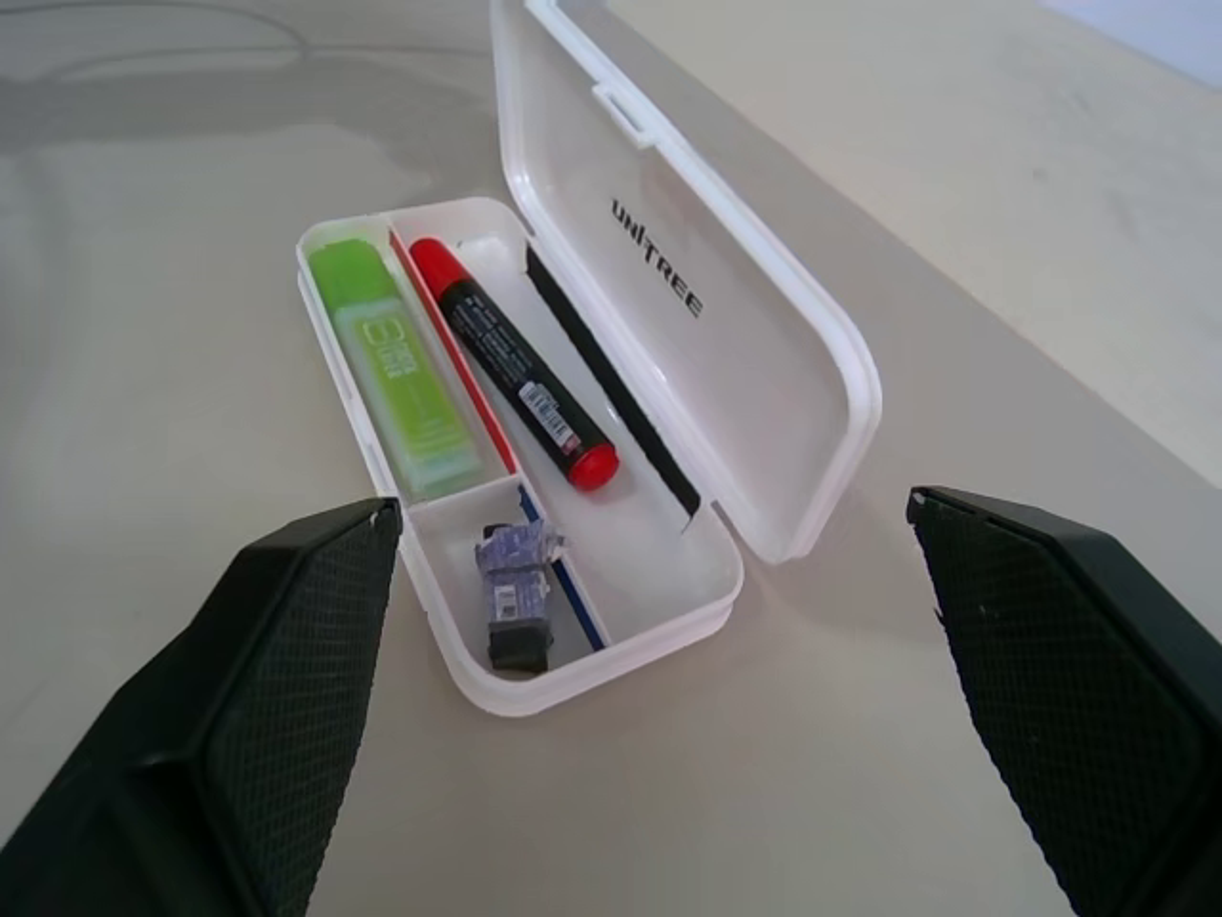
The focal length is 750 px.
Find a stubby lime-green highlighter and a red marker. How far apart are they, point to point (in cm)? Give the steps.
Stubby lime-green highlighter: pixel (430, 449), depth ≈ 22.8 cm
Red marker: pixel (579, 447), depth ≈ 23.3 cm
Offset across the image ≈ 4.5 cm
Depth offset = 23.3 − 22.8 = 0.5 cm
Distance = √(offset across the image² + depth offset²) = √(4.5² + 0.5²) = 4.5 cm
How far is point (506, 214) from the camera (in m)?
0.312
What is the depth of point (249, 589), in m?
0.070
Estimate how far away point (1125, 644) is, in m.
0.063
